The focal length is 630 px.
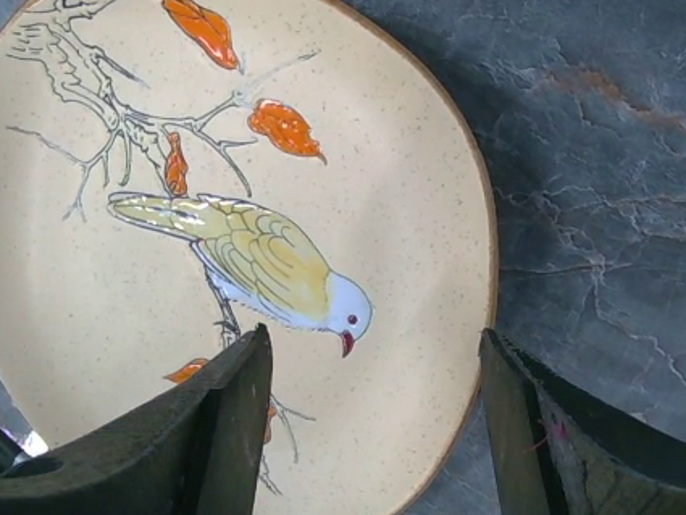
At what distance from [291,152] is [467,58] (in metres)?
0.062

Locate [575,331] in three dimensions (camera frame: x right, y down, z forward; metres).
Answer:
(0.075, 0.024, 0.198)

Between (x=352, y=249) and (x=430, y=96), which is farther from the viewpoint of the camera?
(x=352, y=249)

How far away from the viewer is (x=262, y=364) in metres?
0.141

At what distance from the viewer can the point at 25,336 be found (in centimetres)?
25.0

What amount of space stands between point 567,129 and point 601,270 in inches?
1.75

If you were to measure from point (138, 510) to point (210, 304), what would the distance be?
162 mm

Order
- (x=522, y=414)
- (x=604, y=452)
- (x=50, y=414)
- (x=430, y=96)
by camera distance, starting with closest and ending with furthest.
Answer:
(x=604, y=452)
(x=522, y=414)
(x=430, y=96)
(x=50, y=414)

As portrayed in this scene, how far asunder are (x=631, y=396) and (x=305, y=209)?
0.399ft

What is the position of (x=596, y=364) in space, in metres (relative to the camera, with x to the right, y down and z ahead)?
(0.082, 0.034, 0.198)

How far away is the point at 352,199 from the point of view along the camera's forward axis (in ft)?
0.656

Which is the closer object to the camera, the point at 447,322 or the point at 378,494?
the point at 447,322

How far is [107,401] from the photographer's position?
0.825ft

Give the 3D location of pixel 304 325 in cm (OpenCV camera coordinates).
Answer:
(-1.3, 2.3, 21.9)

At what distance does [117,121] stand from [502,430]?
0.169m

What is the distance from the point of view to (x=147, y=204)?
228 millimetres

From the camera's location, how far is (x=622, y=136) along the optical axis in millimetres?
179

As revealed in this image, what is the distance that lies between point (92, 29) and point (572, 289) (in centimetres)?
17.4

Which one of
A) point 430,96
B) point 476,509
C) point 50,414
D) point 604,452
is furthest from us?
point 50,414

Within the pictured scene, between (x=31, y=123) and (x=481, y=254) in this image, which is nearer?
(x=481, y=254)

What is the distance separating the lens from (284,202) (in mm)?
210

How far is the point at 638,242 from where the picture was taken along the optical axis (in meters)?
0.185

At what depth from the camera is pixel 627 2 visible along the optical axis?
0.170 m
